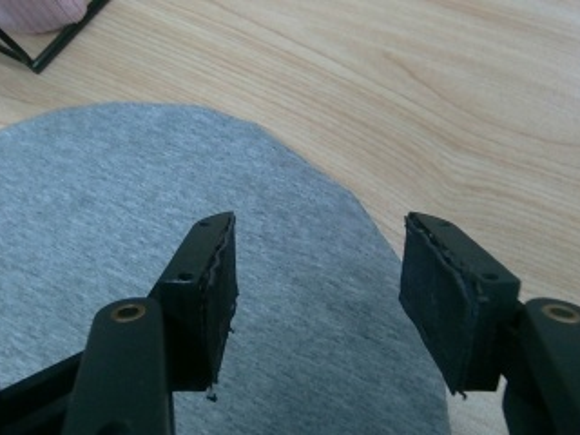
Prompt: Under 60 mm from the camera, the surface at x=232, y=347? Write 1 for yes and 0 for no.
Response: 0

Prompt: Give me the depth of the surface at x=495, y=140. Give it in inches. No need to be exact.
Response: 6 in.

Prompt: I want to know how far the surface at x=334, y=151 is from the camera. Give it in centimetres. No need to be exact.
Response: 16 cm.

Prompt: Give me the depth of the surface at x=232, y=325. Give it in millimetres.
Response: 132 mm.

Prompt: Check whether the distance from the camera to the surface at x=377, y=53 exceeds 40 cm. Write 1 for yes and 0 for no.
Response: 0

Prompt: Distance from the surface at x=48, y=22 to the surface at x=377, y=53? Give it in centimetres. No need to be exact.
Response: 15 cm.

